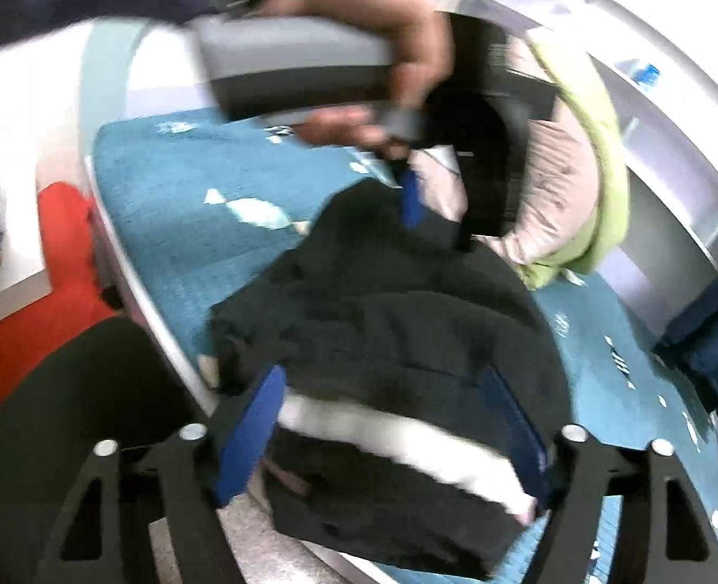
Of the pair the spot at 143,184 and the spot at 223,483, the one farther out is the spot at 143,184.
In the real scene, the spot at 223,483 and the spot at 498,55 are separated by 7.4 inches, point to point.
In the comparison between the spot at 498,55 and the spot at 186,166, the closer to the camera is the spot at 498,55.
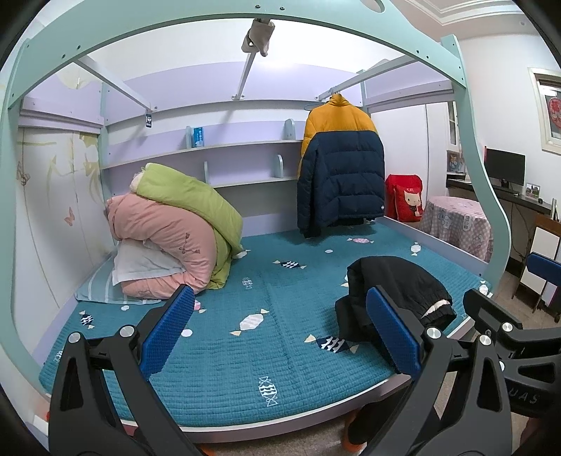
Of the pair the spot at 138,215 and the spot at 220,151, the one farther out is the spot at 220,151.
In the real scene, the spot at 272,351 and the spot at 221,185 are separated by 37.1 inches, point to point.
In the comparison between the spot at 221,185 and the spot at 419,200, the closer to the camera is the spot at 221,185.
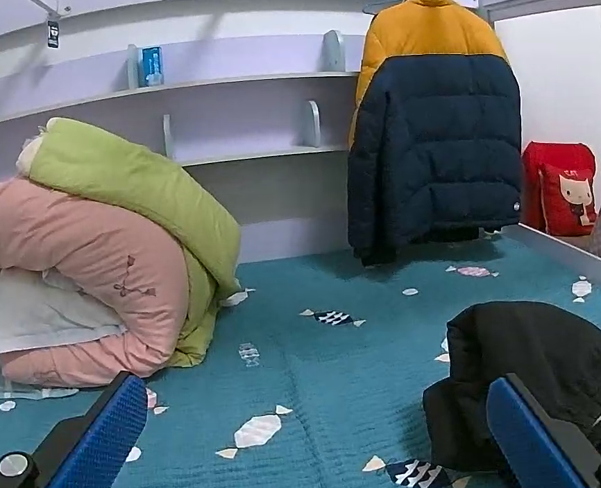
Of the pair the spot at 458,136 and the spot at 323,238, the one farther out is the spot at 323,238.
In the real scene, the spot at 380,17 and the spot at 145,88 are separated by 26.9 inches, point to point.
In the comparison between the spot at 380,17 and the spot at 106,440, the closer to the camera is the spot at 106,440.
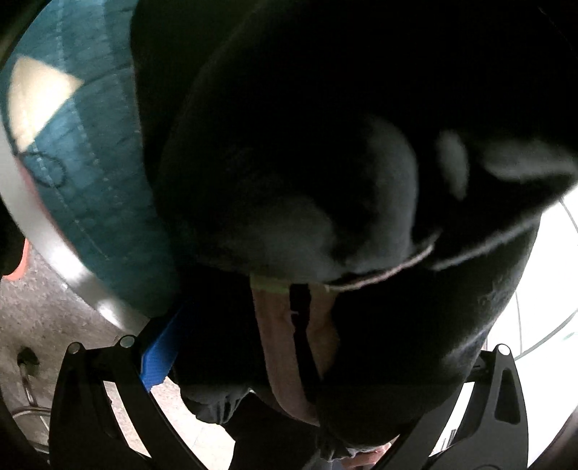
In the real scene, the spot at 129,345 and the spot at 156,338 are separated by 0.5 inches, point to point.
